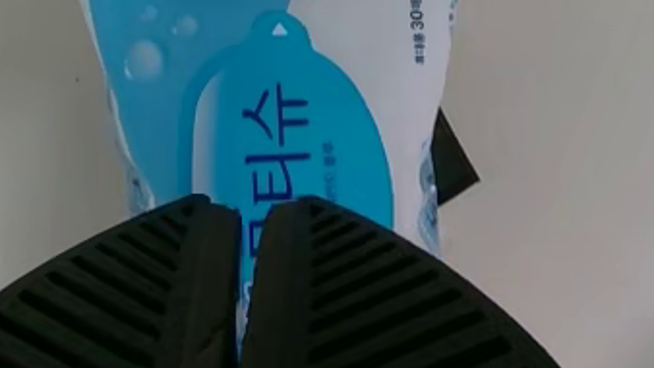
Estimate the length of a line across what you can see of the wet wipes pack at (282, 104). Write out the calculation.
Actual size ~ 6.9 cm
Opposite edges: (109, 96), (435, 112)
Apparent size = sqrt((435 - 109)**2 + (112 - 96)**2) = 326 px
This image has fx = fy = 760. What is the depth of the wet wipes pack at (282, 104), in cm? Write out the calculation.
Distance from the camera = focal length * actual size / apparent size = 760 * 6.9 / 326 = 16.1 cm
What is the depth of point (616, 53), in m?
0.214
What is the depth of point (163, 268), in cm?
10.2
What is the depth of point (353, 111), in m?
0.155
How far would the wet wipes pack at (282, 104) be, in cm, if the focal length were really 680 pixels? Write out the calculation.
Distance from the camera = focal length * actual size / apparent size = 680 * 6.9 / 326 = 14.4 cm
